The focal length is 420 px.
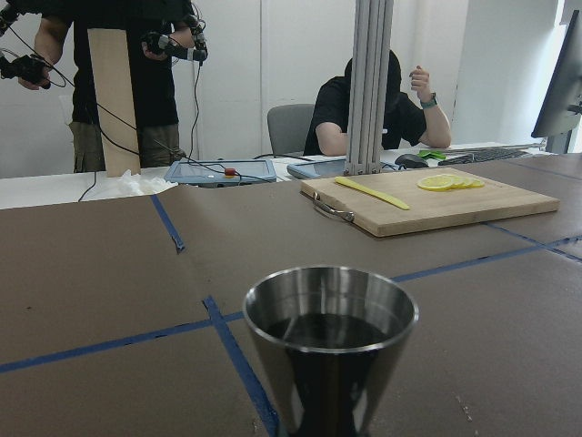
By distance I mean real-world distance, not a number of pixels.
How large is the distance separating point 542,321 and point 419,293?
0.10 meters

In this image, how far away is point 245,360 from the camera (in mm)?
304

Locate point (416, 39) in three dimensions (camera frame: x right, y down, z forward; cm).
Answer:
(80.1, -115.8, 270.0)

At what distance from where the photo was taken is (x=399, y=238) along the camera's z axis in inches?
20.73

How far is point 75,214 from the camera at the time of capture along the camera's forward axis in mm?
601

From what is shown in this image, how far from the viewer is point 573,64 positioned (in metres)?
1.12

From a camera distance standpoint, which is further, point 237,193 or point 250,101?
point 250,101

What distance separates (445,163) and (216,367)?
1.29 m

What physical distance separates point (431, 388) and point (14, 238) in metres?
0.50

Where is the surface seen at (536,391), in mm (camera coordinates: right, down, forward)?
(161, 112, 276)

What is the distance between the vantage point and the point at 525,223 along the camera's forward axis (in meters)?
0.59

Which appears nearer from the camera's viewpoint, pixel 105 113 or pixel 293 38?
pixel 105 113

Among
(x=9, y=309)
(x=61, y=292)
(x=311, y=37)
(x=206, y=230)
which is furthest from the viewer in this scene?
(x=311, y=37)

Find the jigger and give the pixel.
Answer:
[330, 339]

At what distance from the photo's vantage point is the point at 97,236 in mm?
524

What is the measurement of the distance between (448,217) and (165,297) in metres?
0.38

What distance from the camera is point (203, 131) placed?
2.61m

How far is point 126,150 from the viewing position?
1.22 metres
